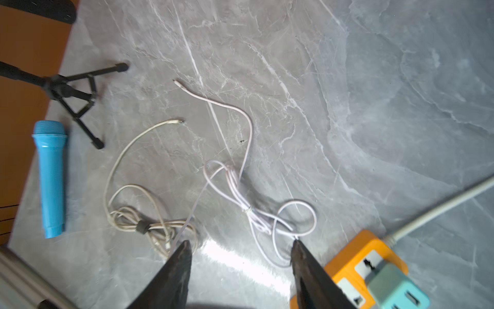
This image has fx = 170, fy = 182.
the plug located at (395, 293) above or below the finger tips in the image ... below
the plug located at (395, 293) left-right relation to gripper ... right
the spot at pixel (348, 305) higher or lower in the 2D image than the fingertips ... lower
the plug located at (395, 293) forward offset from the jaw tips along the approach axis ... 0.03 m
